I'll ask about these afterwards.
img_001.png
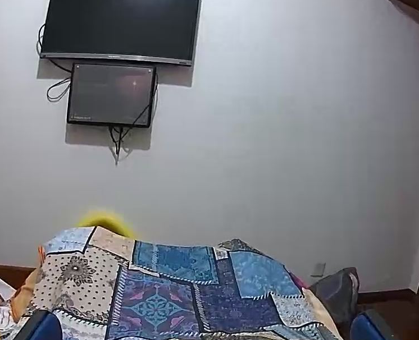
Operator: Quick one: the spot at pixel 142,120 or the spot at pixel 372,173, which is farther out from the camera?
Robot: the spot at pixel 372,173
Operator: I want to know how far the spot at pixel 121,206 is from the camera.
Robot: 167 centimeters
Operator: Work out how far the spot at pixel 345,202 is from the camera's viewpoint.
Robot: 191 centimeters
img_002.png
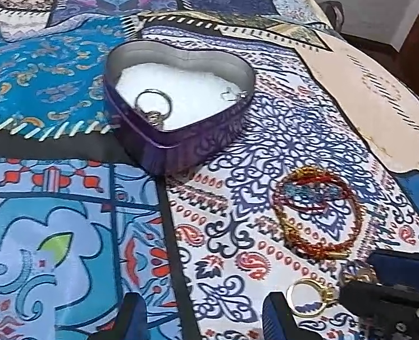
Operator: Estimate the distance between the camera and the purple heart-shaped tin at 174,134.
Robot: 18 centimeters
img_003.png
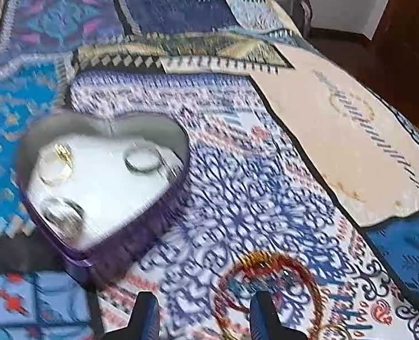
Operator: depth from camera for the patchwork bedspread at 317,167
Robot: 26 centimeters
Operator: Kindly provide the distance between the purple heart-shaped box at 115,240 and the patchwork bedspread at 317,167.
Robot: 17 centimeters
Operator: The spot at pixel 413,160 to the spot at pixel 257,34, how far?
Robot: 37 centimeters
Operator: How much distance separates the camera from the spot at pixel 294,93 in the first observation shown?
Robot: 178 centimeters
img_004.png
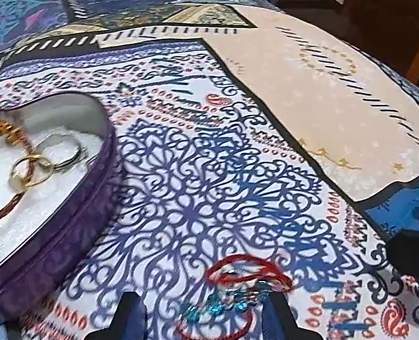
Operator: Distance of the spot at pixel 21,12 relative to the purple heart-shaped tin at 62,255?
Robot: 45 centimeters
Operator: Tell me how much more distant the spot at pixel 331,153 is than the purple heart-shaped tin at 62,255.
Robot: 8 centimeters
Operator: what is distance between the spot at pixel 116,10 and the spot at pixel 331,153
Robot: 39 centimeters
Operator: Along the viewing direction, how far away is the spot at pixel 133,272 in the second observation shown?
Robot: 16 centimeters
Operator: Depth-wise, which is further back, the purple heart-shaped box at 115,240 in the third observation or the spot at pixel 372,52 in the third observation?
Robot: the spot at pixel 372,52 in the third observation
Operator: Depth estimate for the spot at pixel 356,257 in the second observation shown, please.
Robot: 17 centimeters
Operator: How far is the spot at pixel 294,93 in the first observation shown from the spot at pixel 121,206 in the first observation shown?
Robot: 107 centimeters
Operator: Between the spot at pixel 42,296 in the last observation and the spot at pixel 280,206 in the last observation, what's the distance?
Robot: 11 centimeters
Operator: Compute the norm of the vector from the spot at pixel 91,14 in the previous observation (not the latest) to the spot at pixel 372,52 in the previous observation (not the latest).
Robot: 205 centimeters
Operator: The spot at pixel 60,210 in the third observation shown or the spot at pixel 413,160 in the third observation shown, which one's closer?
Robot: the spot at pixel 60,210 in the third observation shown
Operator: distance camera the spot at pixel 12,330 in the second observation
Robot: 12 centimeters
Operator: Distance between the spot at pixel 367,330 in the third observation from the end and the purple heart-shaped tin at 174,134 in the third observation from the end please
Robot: 14 centimeters
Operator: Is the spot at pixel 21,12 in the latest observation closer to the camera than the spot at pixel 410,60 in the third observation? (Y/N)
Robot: Y
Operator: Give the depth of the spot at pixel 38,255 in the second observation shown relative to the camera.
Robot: 14 centimeters
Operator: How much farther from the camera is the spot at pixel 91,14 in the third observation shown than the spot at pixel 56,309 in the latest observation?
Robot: 37 centimeters
